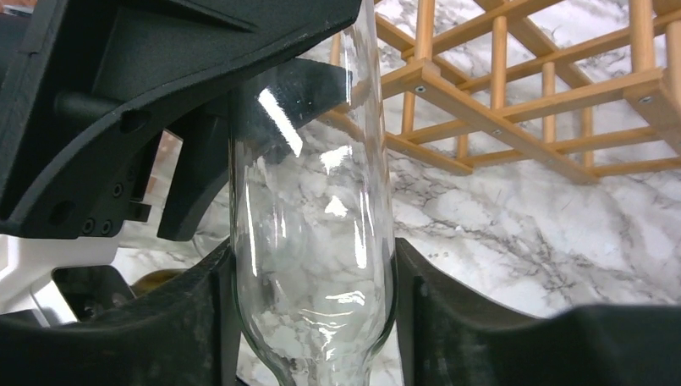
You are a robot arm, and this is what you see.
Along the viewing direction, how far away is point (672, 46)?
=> 32.6 centimeters
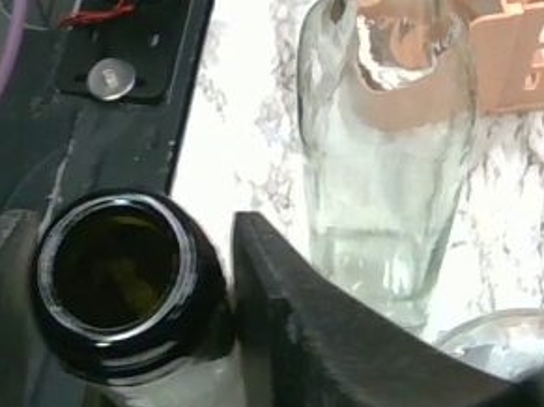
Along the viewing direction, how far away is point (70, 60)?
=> 48.7 centimeters
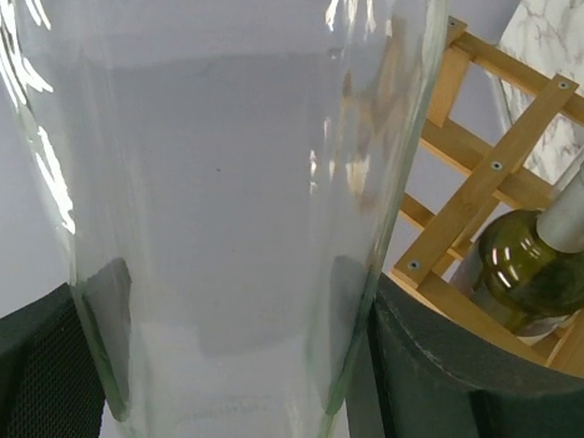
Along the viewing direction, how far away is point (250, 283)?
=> 9.0 centimeters
